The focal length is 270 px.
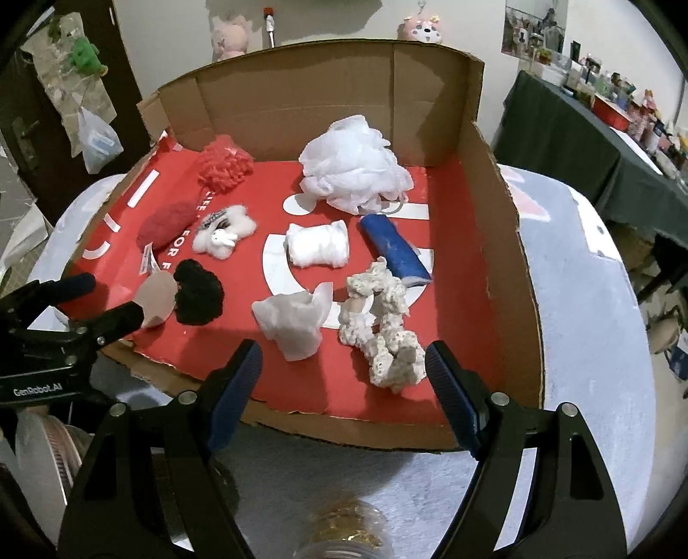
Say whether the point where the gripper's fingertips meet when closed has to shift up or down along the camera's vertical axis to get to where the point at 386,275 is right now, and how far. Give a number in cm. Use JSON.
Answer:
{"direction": "up", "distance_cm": 3.6}

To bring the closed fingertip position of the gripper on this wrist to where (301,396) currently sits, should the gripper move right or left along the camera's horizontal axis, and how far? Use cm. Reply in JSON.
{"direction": "left", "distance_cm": 2.5}

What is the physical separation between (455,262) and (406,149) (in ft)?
0.45

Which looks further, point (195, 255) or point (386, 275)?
point (195, 255)

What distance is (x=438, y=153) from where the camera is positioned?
0.802 ft

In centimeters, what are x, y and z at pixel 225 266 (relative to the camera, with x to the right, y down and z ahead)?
(-9.6, -0.6, 20.5)

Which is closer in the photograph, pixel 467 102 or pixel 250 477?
pixel 250 477

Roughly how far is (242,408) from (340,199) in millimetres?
167

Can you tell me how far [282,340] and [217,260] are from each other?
0.10 metres

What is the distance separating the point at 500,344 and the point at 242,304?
17.0 centimetres

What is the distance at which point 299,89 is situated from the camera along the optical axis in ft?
0.70

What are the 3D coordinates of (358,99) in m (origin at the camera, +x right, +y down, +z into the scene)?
(0.016, -0.168, 0.215)

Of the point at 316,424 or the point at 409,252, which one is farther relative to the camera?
the point at 409,252

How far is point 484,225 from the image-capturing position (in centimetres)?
16.1

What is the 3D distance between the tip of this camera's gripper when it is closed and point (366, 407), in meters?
0.04

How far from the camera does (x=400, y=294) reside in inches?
6.00

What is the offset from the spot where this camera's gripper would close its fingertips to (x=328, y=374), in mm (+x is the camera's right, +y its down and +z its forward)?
(-9, 24, 24)

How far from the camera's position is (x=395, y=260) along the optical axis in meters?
0.18

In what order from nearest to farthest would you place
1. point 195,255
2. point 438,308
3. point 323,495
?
point 323,495, point 438,308, point 195,255

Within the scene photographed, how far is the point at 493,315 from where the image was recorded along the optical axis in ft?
0.44

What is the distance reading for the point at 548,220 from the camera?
0.703 feet

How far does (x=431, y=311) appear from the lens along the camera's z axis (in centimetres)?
17.3

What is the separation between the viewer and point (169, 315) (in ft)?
0.59

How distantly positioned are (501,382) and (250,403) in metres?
0.14

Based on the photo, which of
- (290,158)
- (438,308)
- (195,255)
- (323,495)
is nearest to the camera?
(323,495)

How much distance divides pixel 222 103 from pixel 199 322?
23.4 cm

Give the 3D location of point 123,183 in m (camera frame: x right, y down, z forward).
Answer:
(-0.241, -0.100, 0.206)
